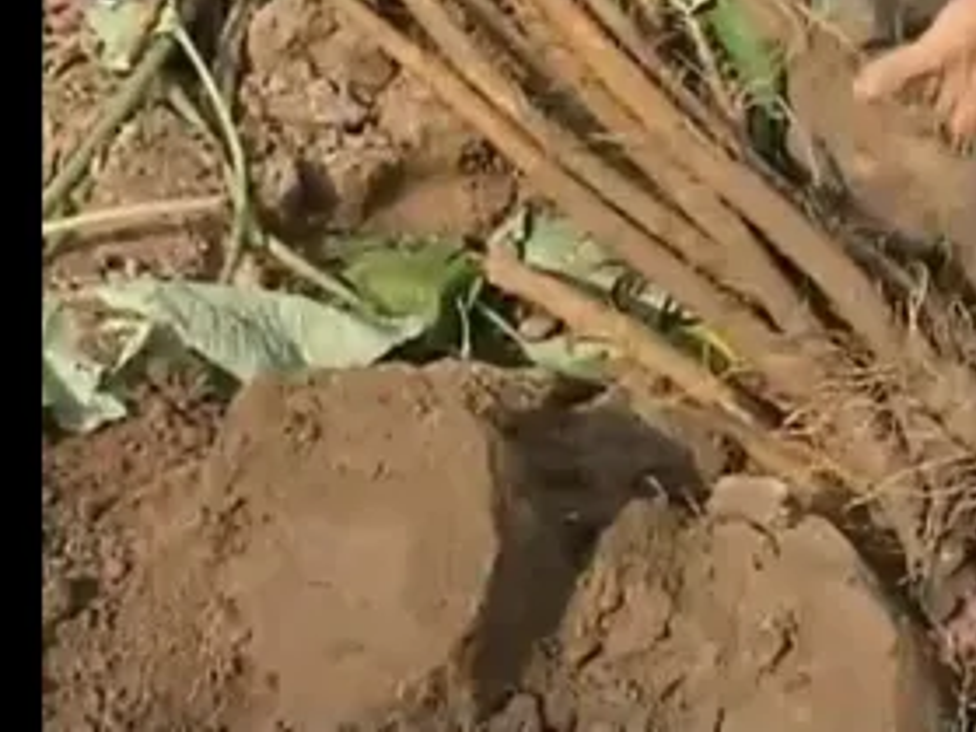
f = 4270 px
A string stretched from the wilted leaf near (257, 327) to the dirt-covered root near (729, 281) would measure 0.36 meters.
